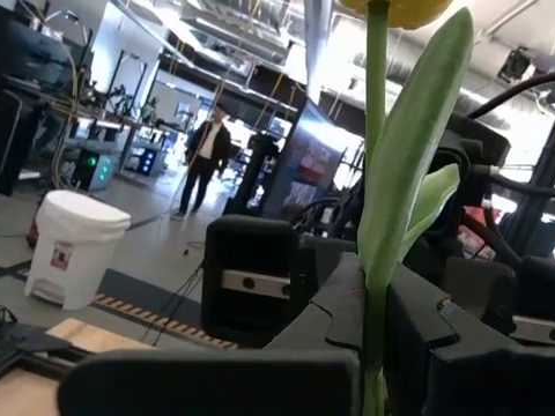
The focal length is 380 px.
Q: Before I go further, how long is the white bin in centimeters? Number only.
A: 66.1
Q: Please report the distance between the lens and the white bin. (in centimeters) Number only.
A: 214.6
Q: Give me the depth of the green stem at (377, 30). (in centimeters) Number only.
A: 10.6
